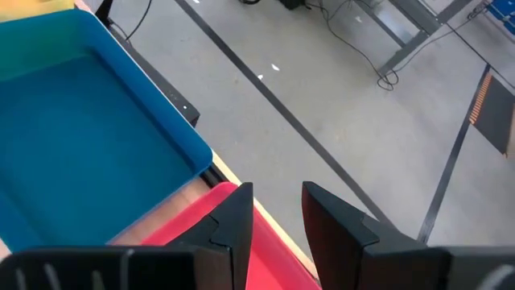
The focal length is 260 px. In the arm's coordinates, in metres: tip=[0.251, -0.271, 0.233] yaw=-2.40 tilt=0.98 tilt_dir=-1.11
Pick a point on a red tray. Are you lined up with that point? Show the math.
Red tray: pixel (278, 273)
Spot straight below the gripper: (187, 265)
Gap right in the image: about 0.107 m
Gap up in the image: about -0.005 m
Image right, in the arm's axes = (cos(yaw), sin(yaw)) = (cos(-2.40), sin(-2.40)) = (-0.737, -0.675)
Image up, in the arm's axes = (-sin(yaw), cos(yaw)) = (0.675, -0.737)
Move = gap right * image right + gap up * image up = 0.107 * (-0.737, -0.675) + (-0.005) * (0.675, -0.737) = (-0.082, -0.069) m
Goal = tip + move = (0.251, -0.271) + (-0.082, -0.069) = (0.169, -0.340) m
Length of the move = sqrt((-0.082)^2 + (-0.069)^2) = 0.107 m
Lined up (within 0.02 m)? 0.107 >= 0.02, so no
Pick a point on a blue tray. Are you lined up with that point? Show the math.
Blue tray: pixel (102, 149)
Spot straight below the gripper: (187, 265)
Gap right in the image: about -0.121 m
Gap up in the image: about 0.121 m
Image right, in the arm's axes = (cos(yaw), sin(yaw)) = (cos(-2.40), sin(-2.40)) = (-0.737, -0.675)
Image up, in the arm's axes = (-sin(yaw), cos(yaw)) = (0.675, -0.737)
Move = gap right * image right + gap up * image up = -0.121 * (-0.737, -0.675) + 0.121 * (0.675, -0.737) = (0.171, -0.008) m
Goal = tip + move = (0.251, -0.271) + (0.171, -0.008) = (0.422, -0.279) m
Length of the move = sqrt(0.171^2 + (-0.008)^2) = 0.171 m
Lined up (within 0.02 m)? 0.171 >= 0.02, so no
